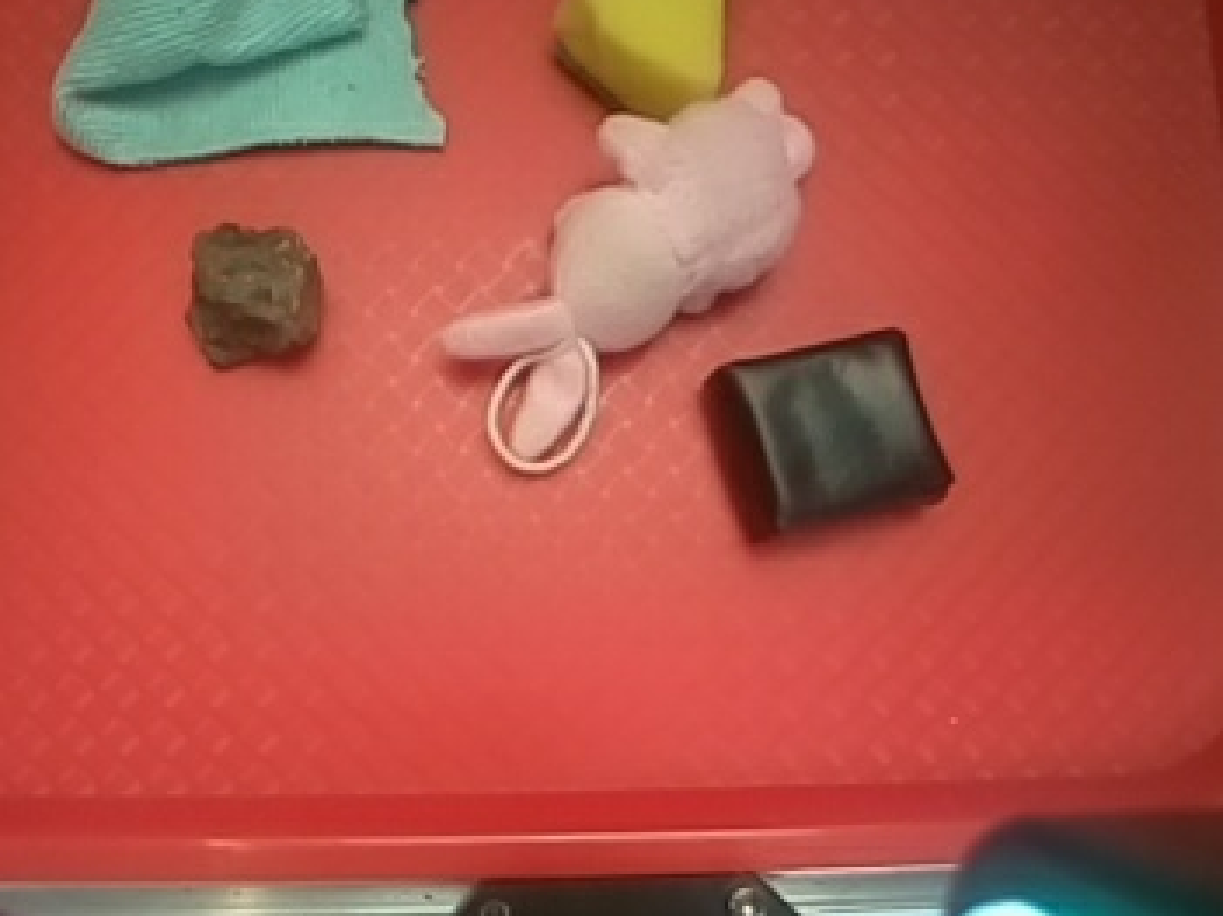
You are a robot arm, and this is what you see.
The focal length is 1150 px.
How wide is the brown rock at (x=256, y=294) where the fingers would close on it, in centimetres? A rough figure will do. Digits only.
3

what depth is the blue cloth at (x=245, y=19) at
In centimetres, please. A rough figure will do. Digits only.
28

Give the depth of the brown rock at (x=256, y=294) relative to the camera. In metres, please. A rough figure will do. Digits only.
0.27

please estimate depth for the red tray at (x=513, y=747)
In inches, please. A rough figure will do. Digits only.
11

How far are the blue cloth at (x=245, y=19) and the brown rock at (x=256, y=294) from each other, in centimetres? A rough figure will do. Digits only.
7

